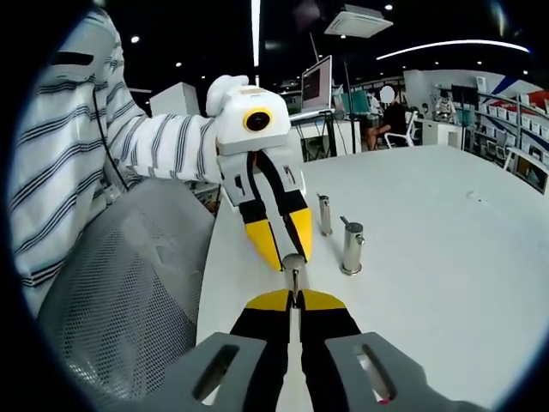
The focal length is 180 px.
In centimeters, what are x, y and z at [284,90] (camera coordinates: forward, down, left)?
(444.3, -346.5, 4.9)

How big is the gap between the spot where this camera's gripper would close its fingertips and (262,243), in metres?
0.049

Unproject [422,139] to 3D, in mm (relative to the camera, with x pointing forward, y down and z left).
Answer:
(2470, -1310, -2516)

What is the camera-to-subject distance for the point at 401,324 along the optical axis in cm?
12.6

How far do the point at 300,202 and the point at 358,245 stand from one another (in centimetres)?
7.7

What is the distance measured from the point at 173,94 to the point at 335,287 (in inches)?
191.13

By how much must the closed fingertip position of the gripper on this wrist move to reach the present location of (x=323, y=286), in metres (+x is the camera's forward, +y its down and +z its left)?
(0.068, 0.025, -0.039)

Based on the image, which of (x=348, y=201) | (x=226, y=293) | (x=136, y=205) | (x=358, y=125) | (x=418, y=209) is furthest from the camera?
(x=358, y=125)

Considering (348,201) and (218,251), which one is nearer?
(218,251)

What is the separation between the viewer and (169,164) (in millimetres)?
242

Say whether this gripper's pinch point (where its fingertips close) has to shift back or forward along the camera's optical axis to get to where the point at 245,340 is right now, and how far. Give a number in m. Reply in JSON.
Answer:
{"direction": "back", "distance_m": 0.072}

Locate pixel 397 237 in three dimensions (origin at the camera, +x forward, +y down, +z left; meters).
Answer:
(0.233, 0.040, -0.166)

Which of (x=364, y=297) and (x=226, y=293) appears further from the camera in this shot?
(x=226, y=293)

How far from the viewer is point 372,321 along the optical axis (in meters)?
0.140

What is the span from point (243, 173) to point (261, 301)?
12.4 centimetres

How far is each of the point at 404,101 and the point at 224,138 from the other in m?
6.162

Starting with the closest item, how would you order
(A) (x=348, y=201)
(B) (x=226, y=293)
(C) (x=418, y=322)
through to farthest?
(C) (x=418, y=322)
(B) (x=226, y=293)
(A) (x=348, y=201)

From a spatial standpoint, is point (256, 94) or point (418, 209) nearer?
point (256, 94)

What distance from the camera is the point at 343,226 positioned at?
28.4cm

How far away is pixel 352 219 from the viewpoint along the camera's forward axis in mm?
297

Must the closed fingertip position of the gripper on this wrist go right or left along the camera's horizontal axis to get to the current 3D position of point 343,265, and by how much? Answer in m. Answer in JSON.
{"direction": "right", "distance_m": 0.065}

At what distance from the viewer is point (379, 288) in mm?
171

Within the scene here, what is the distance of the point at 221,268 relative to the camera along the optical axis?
9.77 inches

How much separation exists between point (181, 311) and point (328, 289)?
20.5cm

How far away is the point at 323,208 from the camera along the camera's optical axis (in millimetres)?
248

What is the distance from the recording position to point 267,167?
196 mm

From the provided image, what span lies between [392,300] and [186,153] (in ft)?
1.099
